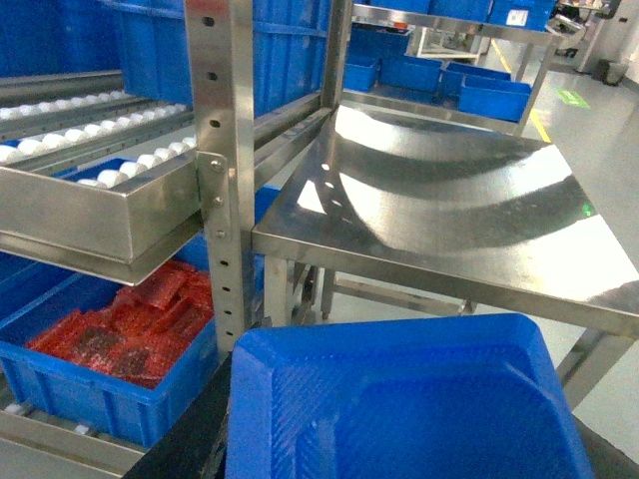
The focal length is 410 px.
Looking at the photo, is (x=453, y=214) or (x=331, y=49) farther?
(x=331, y=49)

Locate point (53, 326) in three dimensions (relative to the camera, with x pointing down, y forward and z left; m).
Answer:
(0.156, 0.805, 0.546)

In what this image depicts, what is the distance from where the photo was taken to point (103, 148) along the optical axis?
2.023ft

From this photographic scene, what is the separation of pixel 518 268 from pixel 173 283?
0.776 m

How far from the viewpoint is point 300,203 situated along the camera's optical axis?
2.077 feet

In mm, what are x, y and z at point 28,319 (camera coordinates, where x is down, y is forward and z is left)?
(133, 756, 559)

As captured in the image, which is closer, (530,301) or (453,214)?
(530,301)

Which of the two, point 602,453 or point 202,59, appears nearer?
point 602,453

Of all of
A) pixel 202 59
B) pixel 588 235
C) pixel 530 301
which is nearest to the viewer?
pixel 202 59

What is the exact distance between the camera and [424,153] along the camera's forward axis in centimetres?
86.9

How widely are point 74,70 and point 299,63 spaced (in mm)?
488

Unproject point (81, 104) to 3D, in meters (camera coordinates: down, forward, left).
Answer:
(-0.270, 0.745, 0.454)

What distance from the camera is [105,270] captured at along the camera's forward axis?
0.403m

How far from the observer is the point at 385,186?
71.7cm

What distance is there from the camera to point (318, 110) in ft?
3.392

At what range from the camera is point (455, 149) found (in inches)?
35.55

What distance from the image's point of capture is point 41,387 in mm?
697

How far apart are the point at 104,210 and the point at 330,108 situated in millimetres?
777

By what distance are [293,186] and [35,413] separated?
633 millimetres

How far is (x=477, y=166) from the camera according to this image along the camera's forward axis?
2.756ft

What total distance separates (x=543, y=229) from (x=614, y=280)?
0.438 feet

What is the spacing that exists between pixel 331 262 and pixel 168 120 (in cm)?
46.0

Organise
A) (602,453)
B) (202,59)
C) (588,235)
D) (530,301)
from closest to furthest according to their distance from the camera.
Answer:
(602,453) → (202,59) → (530,301) → (588,235)
